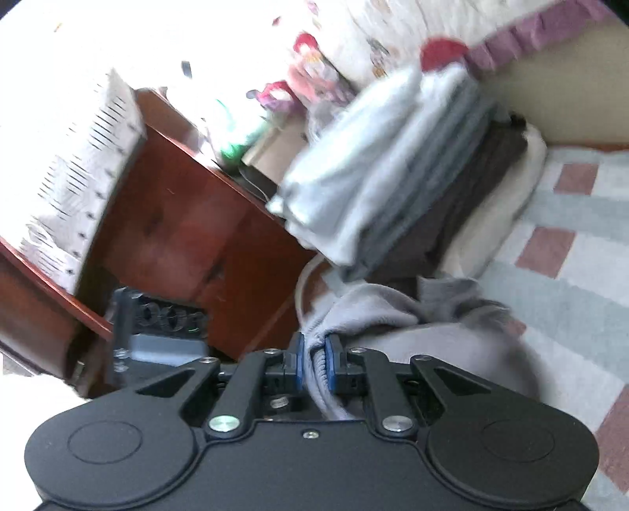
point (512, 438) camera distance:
4.5 cm
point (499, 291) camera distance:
29.2 cm
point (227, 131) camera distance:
78.4 cm
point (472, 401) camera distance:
6.1 cm
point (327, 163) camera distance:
31.7 cm
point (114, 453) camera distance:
4.0 cm
